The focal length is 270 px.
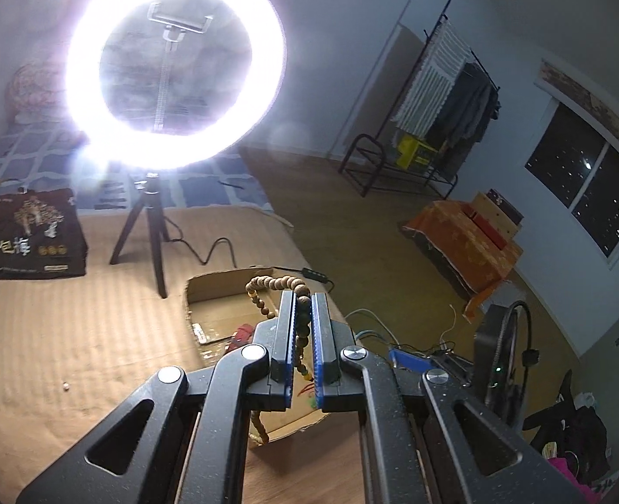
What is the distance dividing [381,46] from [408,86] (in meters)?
0.442

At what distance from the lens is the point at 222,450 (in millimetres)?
43

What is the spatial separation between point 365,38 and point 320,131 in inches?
32.93

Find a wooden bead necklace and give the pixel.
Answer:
(277,284)

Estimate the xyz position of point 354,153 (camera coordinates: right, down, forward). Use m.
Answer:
(0.411, -0.878, 2.279)

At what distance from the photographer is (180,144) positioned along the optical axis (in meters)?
0.290

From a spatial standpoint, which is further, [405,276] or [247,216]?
[405,276]

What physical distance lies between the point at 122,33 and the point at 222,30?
11.5cm

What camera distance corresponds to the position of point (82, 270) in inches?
13.20

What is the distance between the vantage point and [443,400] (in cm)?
5.6

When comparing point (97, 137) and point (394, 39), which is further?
point (394, 39)

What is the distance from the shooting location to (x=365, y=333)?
976 millimetres

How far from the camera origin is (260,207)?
0.716 metres

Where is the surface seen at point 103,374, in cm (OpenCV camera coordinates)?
(-28.2, 17.9, 26.1)

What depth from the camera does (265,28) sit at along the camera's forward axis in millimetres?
212

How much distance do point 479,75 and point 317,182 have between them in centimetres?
168.5

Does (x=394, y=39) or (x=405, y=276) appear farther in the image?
(x=394, y=39)

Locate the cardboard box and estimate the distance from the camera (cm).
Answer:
(218, 288), 42.8 cm

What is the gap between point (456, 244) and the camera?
57.08 inches
